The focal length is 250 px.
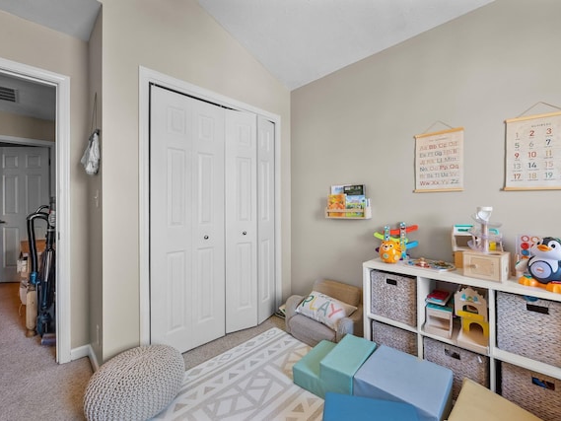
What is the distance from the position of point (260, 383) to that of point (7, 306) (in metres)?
3.37

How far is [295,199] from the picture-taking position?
108 inches

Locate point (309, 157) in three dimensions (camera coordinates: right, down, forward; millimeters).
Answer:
(305, -550, 2579)

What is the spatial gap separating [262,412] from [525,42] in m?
2.60

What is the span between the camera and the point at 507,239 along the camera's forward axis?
146 cm

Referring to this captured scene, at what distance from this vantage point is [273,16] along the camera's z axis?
1.96 m

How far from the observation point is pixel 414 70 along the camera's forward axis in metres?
1.82

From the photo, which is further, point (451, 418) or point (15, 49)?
point (15, 49)

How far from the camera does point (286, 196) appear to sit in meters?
2.74

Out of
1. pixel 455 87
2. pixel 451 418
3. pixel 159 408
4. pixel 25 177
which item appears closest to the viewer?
pixel 451 418

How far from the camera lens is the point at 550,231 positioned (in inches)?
52.3

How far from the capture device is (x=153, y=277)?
1.88 meters

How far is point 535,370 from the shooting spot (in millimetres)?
1105

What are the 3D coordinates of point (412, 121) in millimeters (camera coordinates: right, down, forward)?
(1001, -669, 1835)

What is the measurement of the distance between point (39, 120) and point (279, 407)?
4.23m

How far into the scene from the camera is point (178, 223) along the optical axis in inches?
78.8

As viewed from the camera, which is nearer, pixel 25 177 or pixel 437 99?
pixel 437 99

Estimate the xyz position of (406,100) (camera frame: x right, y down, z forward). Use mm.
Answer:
(971, -844, 1864)

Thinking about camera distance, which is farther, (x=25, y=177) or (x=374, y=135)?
(x=25, y=177)

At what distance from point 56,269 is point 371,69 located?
2947 mm

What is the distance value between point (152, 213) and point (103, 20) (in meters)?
1.27

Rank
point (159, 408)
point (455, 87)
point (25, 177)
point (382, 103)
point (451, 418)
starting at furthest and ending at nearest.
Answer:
point (25, 177)
point (382, 103)
point (455, 87)
point (159, 408)
point (451, 418)

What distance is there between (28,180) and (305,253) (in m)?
4.33
